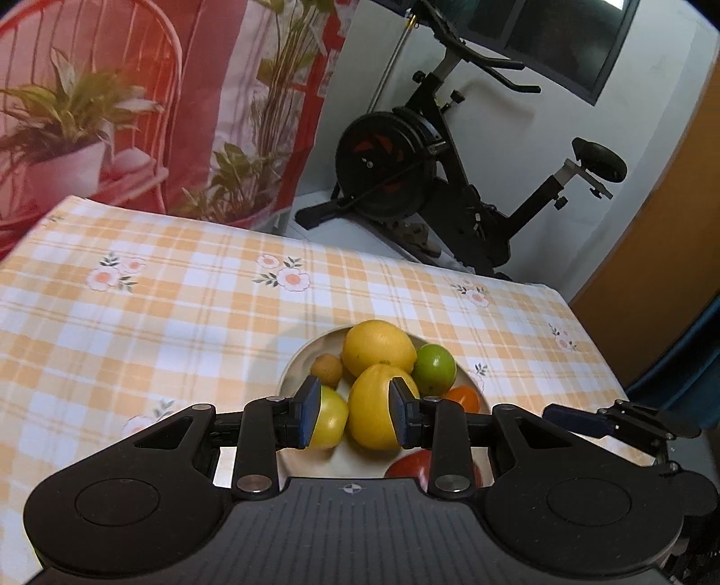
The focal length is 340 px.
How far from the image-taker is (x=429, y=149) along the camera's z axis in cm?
111.5

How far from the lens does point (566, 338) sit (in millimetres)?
479

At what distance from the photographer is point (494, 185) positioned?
130.0 cm

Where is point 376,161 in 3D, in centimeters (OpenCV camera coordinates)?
(9.7, -58.5, 128.1)

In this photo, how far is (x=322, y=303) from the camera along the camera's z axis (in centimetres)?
36.0

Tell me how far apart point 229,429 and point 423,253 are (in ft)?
4.627

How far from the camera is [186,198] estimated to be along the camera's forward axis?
0.632 meters

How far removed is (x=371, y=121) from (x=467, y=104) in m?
0.445

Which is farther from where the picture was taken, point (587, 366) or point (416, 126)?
point (416, 126)

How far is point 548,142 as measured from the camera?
3.528 feet

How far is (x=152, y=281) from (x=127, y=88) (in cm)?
33.4

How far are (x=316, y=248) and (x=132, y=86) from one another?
15.58 inches

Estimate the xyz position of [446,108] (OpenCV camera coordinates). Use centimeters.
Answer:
(34.7, -72.6, 105.8)

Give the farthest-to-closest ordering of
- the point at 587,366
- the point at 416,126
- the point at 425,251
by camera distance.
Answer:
the point at 425,251, the point at 416,126, the point at 587,366

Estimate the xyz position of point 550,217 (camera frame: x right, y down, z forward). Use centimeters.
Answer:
(82.7, -36.6, 119.9)

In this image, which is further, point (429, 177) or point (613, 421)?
point (429, 177)

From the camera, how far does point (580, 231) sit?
3.721 ft

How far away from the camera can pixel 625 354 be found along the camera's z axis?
695 millimetres

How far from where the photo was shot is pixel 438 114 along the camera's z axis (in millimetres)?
1063

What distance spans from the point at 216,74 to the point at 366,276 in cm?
48.1

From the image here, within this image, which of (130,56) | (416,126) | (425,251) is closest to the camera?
(130,56)

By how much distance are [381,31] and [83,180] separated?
1373 mm

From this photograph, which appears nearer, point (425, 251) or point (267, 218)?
point (267, 218)
